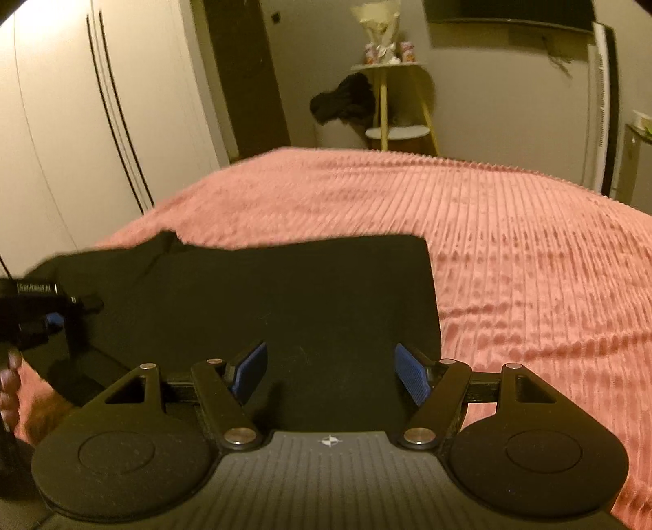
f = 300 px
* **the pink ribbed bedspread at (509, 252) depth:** 10.6 inches
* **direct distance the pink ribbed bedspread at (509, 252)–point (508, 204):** 4.6 inches
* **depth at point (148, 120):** 44.5 inches
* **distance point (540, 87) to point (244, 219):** 70.1 inches
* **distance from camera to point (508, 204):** 13.6 inches
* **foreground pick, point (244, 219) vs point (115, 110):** Point (244, 219)
